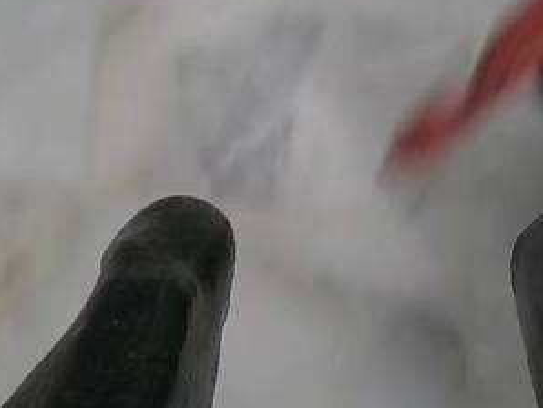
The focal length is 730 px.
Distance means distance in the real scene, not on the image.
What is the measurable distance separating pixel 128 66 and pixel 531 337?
0.787 metres

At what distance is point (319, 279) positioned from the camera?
74.7 cm

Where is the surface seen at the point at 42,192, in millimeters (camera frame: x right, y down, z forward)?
(-239, -13, 782)

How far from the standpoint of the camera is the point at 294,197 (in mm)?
782

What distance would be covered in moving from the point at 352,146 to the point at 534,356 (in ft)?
2.369

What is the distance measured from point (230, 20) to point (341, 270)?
32.5cm

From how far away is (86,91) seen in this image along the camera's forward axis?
82.6 centimetres

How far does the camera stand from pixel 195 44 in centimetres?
84.8

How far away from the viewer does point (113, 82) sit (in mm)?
829

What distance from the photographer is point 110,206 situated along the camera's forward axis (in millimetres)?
775

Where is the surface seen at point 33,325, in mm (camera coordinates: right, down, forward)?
(-230, 117, 724)

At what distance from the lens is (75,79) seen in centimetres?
83.1

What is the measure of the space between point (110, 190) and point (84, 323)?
727 mm

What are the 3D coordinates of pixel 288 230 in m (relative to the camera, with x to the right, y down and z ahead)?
(0.019, 0.027, 0.767)

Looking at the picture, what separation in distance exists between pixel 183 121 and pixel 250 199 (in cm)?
11.9

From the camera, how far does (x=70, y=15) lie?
2.817 feet

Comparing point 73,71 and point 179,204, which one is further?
point 73,71

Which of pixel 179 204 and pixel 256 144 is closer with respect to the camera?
pixel 179 204

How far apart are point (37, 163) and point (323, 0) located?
37.7cm

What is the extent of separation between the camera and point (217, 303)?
8.7 centimetres
